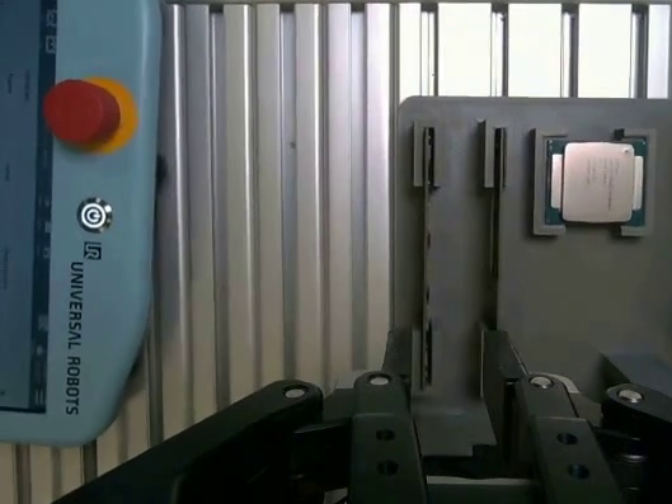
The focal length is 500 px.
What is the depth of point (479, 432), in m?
0.280
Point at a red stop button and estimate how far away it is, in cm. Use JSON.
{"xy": [83, 113], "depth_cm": 22.3}
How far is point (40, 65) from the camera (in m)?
0.245
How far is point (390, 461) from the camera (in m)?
0.077
